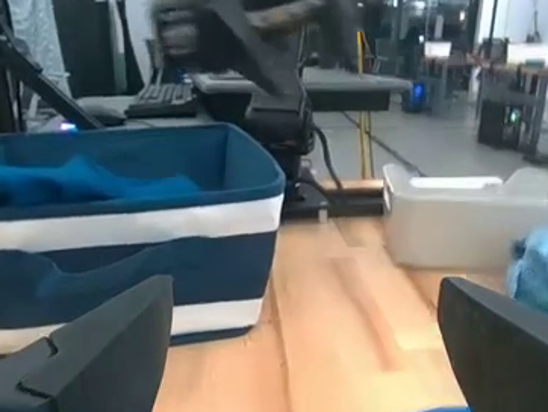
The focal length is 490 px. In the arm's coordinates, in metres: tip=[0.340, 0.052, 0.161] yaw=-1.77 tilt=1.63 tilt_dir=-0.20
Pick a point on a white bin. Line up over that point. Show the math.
White bin: pixel (459, 217)
Going straight down, the gripper lands: below the picture
Gap right in the picture ≈ 0.186 m
Gap up in the picture ≈ 0.377 m
Picture right, in the arm's axes = (cos(yaw), sin(yaw)) = (cos(-1.77), sin(-1.77)) = (-0.198, -0.980)
Picture up, in the arm's axes = (-sin(yaw), cos(yaw)) = (0.980, -0.198)
Move = gap right × picture right + gap up × picture up = 0.186 × (-0.198, -0.980) + 0.377 × (0.980, -0.198) = (0.333, -0.257) m
New position = tip + move = (0.340, 0.052) + (0.333, -0.257) = (0.673, -0.205) m
Distance to move = √(0.333² + (-0.257)²) = 0.421 m
Lined up before moving (within 0.02 m)? 0.421 ≥ 0.02, so no
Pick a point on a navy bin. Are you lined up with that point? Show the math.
Navy bin: pixel (8, 267)
Going straight down, the gripper lands: below the picture
Gap right in the picture ≈ -0.189 m
Gap up in the picture ≈ 0.208 m
Picture right, in the arm's axes = (cos(yaw), sin(yaw)) = (cos(-1.77), sin(-1.77)) = (-0.198, -0.980)
Picture up, in the arm's axes = (-sin(yaw), cos(yaw)) = (0.980, -0.198)
Move = gap right × picture right + gap up × picture up = -0.189 × (-0.198, -0.980) + 0.208 × (0.980, -0.198) = (0.241, 0.144) m
New position = tip + move = (0.340, 0.052) + (0.241, 0.144) = (0.581, 0.196) m
Distance to move = √(0.241² + 0.144²) = 0.281 m
Lined up (within 0.02 m)? 0.281 ≥ 0.02, so no
